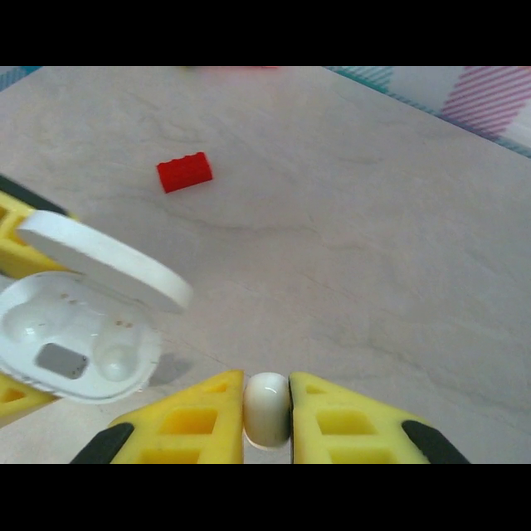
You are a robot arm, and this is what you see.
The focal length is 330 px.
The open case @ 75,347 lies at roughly 115 mm from the camera.
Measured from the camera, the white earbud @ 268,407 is 83 mm away.
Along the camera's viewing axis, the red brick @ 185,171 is 400 mm out.
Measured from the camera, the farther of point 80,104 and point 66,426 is point 80,104.
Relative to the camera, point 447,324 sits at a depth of 332 mm.
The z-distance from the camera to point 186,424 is 72 mm.
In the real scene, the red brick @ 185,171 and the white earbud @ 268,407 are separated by 364 mm, point to point.
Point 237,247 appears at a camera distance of 374 mm.
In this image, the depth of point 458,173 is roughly 419 mm.
